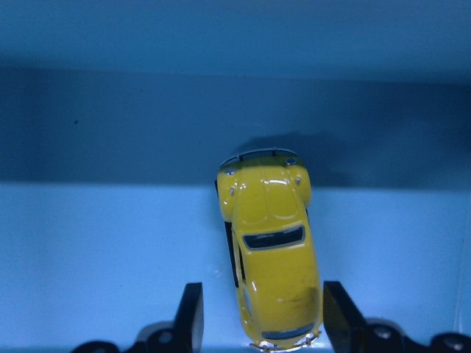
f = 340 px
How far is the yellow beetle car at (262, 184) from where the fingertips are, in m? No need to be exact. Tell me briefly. From the fingertips, the distance to the yellow beetle car at (262, 184) comes to 0.06m.
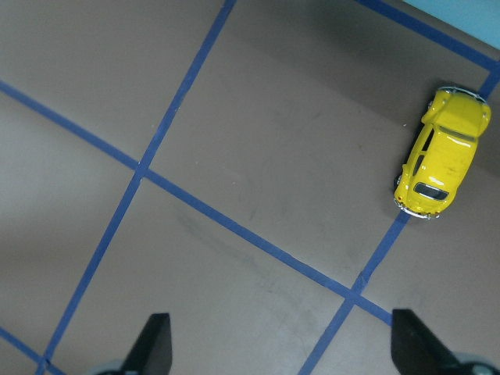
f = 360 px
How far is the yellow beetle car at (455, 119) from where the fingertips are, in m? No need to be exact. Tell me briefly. From the fingertips, the distance to the yellow beetle car at (455, 119) comes to 0.23m.
